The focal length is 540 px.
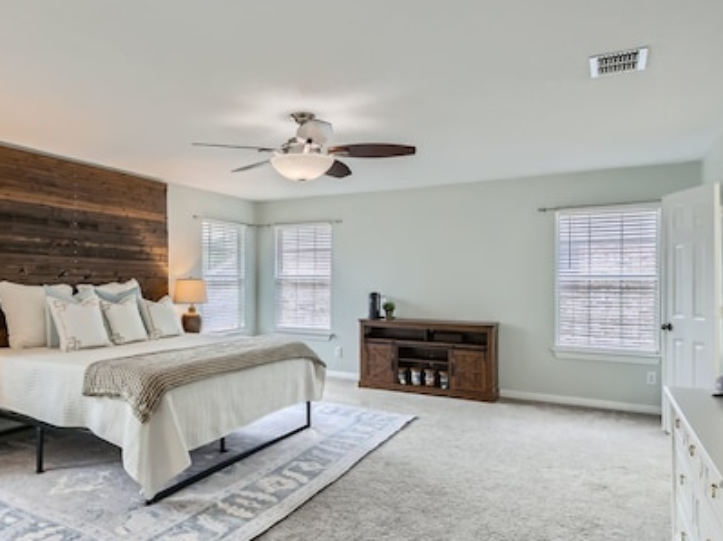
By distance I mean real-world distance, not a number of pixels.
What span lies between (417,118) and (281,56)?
1367 mm

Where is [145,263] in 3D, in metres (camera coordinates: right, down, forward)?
(-2.30, -0.08, 5.52)

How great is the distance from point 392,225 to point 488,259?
120cm

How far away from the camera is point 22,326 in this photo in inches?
156

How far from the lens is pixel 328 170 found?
3.95 meters

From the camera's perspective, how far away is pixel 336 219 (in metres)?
7.06

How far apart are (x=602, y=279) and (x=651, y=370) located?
37.7 inches

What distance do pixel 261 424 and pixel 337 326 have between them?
8.55ft

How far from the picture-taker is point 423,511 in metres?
3.08

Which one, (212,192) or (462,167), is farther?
(212,192)

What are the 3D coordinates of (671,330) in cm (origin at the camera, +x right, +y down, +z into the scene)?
(248, 49, 484)

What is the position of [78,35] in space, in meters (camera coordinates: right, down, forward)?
(-1.29, -1.07, 2.32)

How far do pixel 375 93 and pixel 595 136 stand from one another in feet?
6.83

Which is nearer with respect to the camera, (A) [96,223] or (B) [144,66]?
(B) [144,66]

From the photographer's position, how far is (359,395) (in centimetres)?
598

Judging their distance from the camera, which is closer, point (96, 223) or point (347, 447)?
point (347, 447)

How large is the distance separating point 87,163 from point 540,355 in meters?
5.00

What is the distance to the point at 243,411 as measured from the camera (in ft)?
12.1

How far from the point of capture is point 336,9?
7.38 ft

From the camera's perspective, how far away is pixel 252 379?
3.79m

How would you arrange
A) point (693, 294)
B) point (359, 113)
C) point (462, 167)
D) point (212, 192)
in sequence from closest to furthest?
1. point (359, 113)
2. point (693, 294)
3. point (462, 167)
4. point (212, 192)

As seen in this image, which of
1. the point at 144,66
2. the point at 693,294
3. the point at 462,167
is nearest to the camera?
the point at 144,66

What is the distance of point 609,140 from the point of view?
4.60 m
